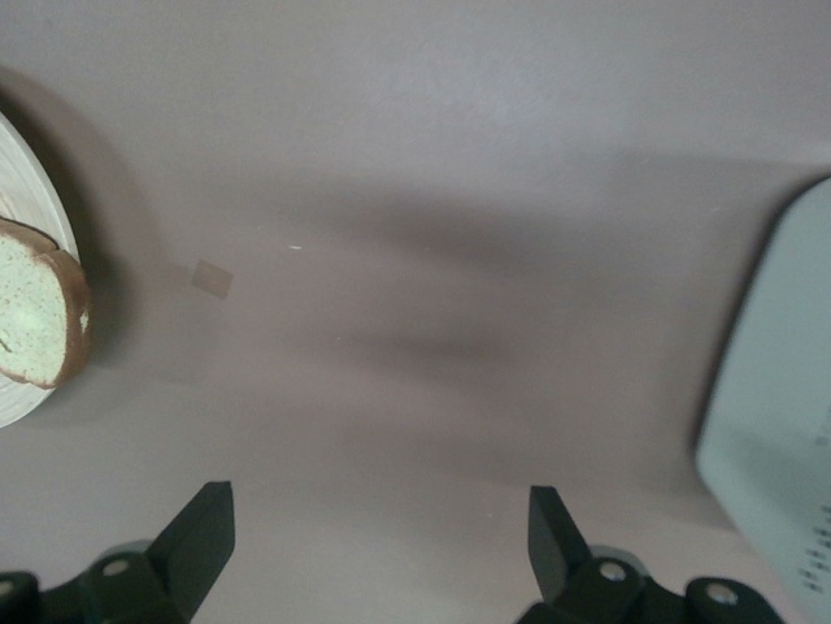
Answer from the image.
- Which sideways direction should the gripper take to stay clear of the plate at column 30, row 202? Format: JSON
- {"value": "right"}
- Quick check: is the bread more than 0.5 metres away from the fingertips on the gripper, as the crow flies? Format: JSON
- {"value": false}
